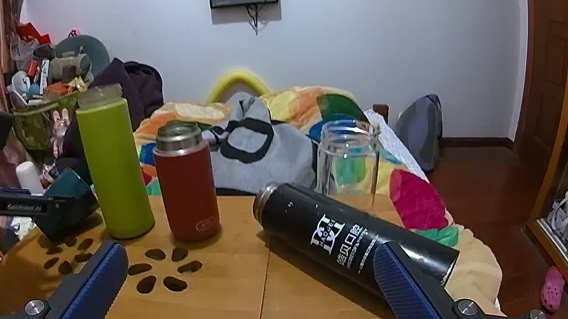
Which side of the image centre is crowded by the red flask, left or right?

left

To lose sight of the red flask as quickly as possible by panning, which way should the camera go, right or left?

right

